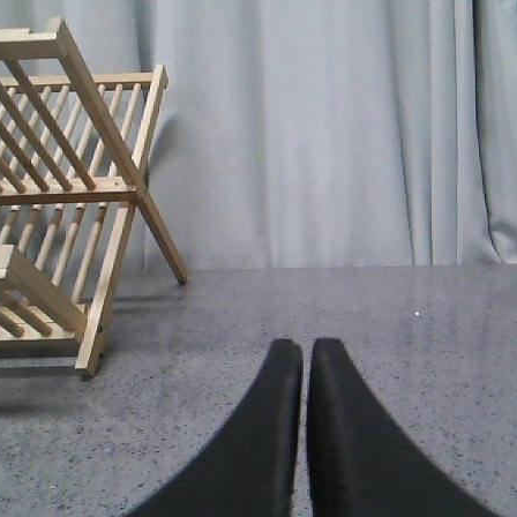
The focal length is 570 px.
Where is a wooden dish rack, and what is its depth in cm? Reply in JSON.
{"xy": [44, 152], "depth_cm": 50.3}
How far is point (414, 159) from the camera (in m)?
0.775
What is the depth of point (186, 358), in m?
0.493
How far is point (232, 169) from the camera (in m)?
0.778
